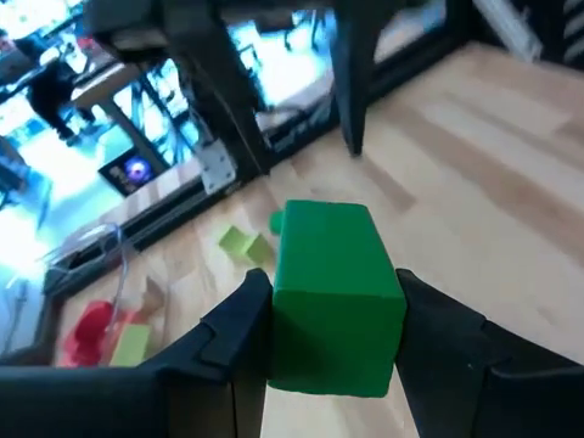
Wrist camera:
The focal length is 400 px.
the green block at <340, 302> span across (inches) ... 1.1
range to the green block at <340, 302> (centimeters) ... 8.6
